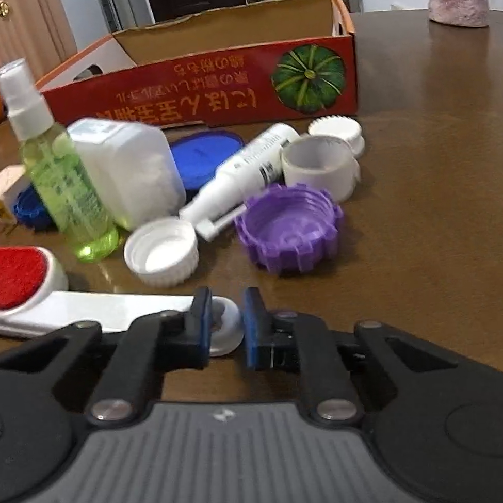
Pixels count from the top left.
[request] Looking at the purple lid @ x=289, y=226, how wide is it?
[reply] 52 millimeters
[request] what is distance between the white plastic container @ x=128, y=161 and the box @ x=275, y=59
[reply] 150 millimeters
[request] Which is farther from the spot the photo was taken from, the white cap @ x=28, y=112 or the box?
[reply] the box
